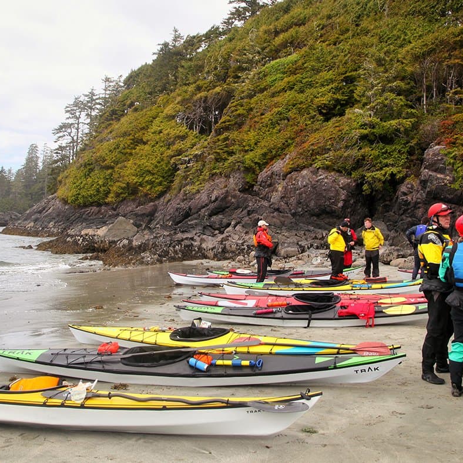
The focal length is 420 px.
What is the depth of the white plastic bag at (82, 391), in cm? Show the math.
Endpoints: (69, 398), (96, 382)
True span ≈ 30.2 cm
Apparent span = √((96 − 69)² + (398 − 382)²) = 31 px
Distance from the camera = focal length × true span / apparent span = 420 × 30.2 / 31 = 409.2 cm
